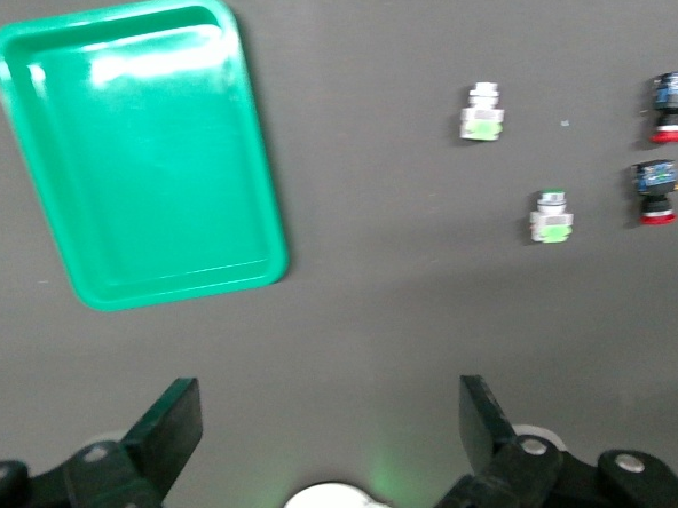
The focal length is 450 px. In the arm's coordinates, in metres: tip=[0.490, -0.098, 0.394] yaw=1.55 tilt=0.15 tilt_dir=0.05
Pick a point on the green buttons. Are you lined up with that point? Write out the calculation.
Green buttons: at (482, 113)
Going straight down, the gripper lands at: (347, 212)
Offset right in the picture ≈ 0.157 m
Offset up in the picture ≈ 0.114 m
Picture right, in the arm's axes = (cos(yaw), sin(yaw)) = (cos(1.55), sin(1.55)) = (0.021, 1.000)
Picture up, in the arm's axes = (-sin(yaw), cos(yaw)) = (-1.000, 0.021)
Move = offset right × picture right + offset up × picture up = 0.157 × (0.021, 1.000) + 0.114 × (-1.000, 0.021) = (-0.111, 0.159) m
New position = tip + move = (0.490, -0.098) + (-0.111, 0.159) = (0.379, 0.061) m
Length of the move = √((-0.111)² + 0.159²) = 0.194 m
Lined up (within 0.02 m)? 0.194 ≥ 0.02, so no
